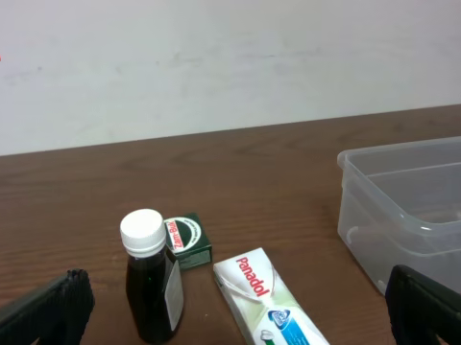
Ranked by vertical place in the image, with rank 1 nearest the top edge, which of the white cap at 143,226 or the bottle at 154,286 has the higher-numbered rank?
the bottle
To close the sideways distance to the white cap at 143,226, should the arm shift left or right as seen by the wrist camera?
left
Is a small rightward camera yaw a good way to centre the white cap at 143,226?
no
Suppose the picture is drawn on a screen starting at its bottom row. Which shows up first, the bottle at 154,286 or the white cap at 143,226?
the bottle
